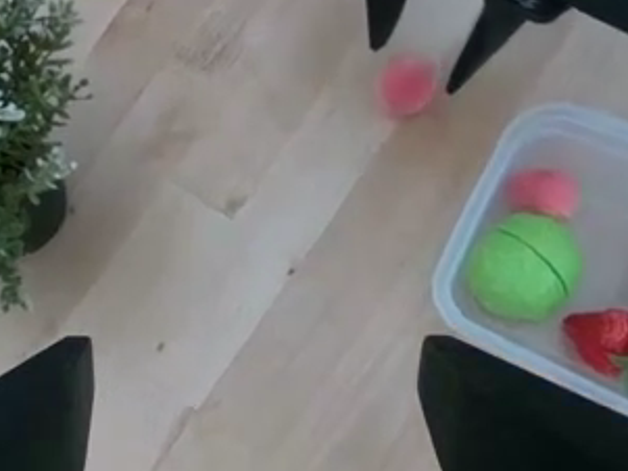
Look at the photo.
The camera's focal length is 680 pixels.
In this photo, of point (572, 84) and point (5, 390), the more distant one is point (572, 84).
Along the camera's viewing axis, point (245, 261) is 383 mm out.
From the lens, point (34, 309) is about 381 mm away.
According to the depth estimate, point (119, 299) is 380 mm from the camera.
